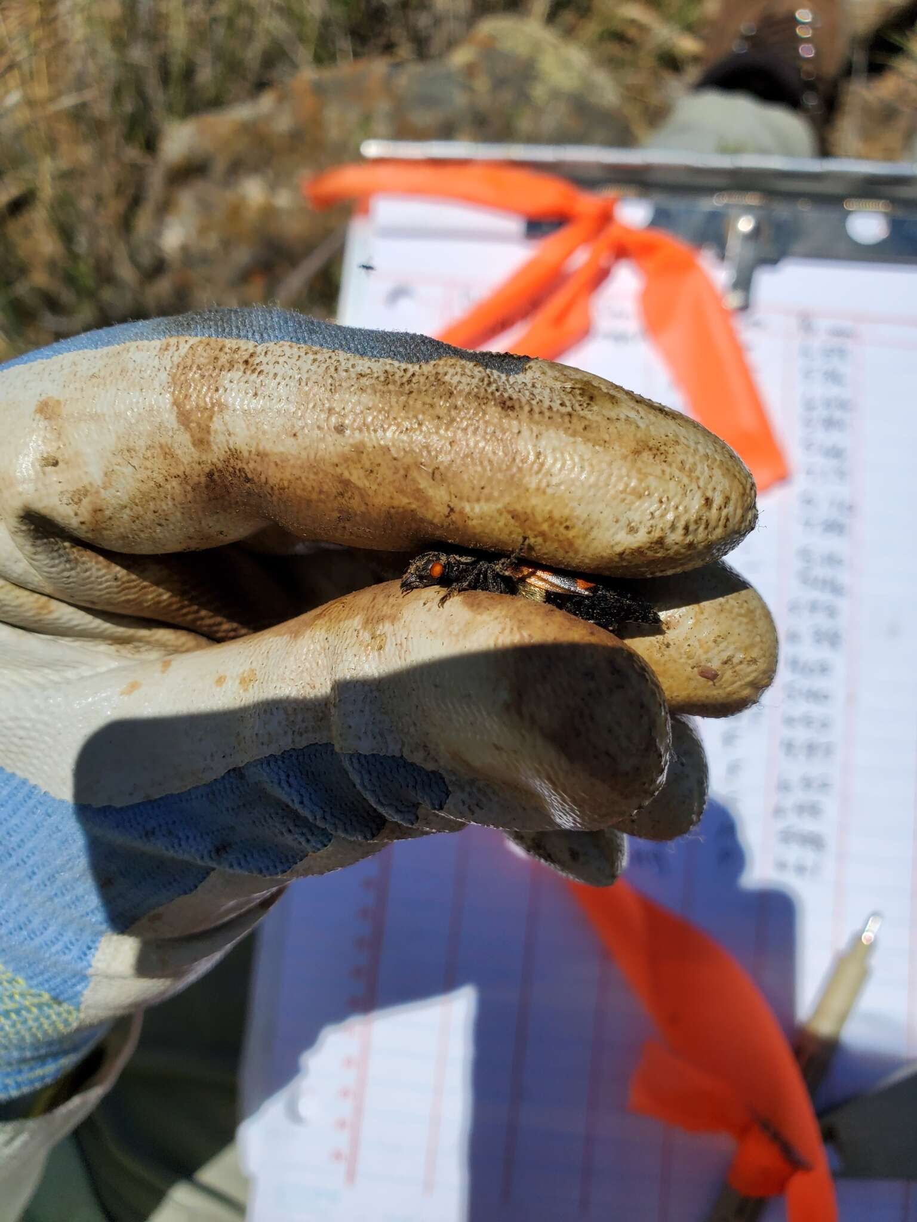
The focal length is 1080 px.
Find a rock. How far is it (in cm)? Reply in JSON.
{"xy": [319, 126], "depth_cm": 52.2}
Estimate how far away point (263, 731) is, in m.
0.258
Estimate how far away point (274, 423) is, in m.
0.240
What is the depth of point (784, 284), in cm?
42.9
